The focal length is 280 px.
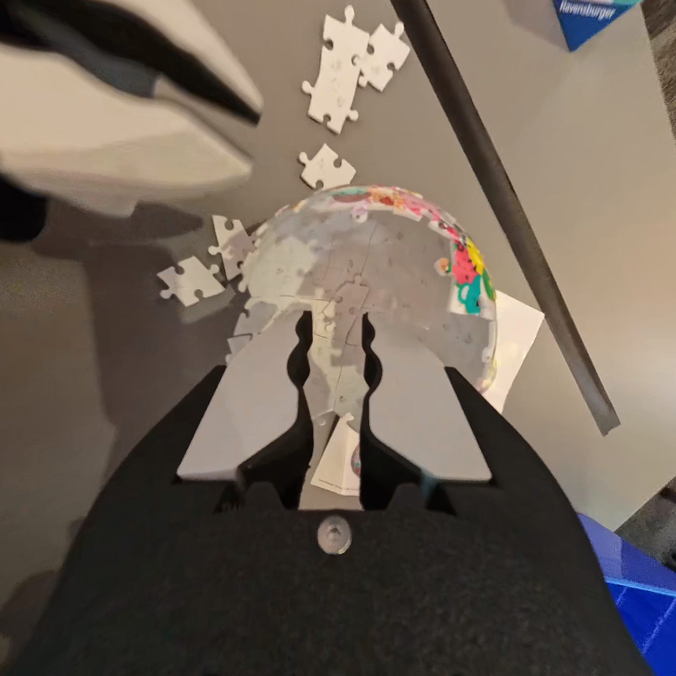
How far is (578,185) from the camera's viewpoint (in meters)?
0.238

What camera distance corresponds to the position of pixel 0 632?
205mm

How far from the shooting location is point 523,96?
213 mm

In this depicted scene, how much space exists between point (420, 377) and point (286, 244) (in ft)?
0.245

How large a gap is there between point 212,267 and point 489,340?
6.63 inches

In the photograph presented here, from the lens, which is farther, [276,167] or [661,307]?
[661,307]

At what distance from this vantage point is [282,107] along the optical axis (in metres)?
0.180

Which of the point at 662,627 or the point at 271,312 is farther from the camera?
the point at 662,627

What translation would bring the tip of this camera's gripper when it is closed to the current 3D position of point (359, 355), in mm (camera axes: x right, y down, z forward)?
(12, 19, 3)

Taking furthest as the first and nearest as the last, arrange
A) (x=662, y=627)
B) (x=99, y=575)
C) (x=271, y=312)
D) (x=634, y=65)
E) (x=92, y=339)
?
1. (x=662, y=627)
2. (x=634, y=65)
3. (x=92, y=339)
4. (x=271, y=312)
5. (x=99, y=575)

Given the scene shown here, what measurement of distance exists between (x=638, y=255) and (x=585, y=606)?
350 mm

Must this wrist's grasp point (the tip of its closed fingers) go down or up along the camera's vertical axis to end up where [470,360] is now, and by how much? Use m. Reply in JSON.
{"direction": "down", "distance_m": 0.019}

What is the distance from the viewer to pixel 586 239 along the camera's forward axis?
250 millimetres

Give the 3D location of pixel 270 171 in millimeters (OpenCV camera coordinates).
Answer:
(-44, -109, 186)

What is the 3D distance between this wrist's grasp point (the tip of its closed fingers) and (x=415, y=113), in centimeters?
16.6

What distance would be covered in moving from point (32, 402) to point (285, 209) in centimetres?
20.9

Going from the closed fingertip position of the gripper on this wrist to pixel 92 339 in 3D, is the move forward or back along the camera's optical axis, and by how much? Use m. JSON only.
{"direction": "forward", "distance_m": 0.039}

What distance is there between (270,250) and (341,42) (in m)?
0.160

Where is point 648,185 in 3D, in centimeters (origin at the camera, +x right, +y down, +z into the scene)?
(27.7, -13.6, 25.3)

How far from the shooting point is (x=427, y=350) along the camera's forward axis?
10.1 centimetres

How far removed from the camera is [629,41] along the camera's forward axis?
0.222 metres

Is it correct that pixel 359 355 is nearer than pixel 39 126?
No

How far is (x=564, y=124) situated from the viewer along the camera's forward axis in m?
0.224

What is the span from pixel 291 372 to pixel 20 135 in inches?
3.21

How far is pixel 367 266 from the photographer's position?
0.113 meters

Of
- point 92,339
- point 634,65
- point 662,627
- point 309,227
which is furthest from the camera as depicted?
point 662,627

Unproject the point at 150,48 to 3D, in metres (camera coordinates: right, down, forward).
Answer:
(-0.049, -0.076, 0.074)
